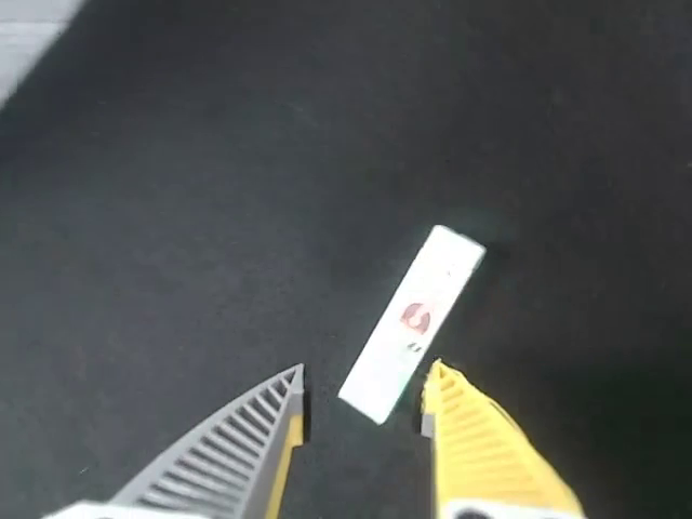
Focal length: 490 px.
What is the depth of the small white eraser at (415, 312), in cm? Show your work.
Physical size ≈ 6.9 cm
Endpoints: (357, 410), (462, 235)
Size in pixels = √((462 - 357)² + (410 - 235)²) = 204 px
Depth = focal length · physical size / size in pixels = 490 · 6.9 / 204 = 16.6 cm
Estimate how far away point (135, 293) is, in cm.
19.5
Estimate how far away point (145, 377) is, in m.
0.20
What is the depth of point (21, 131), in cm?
20.6
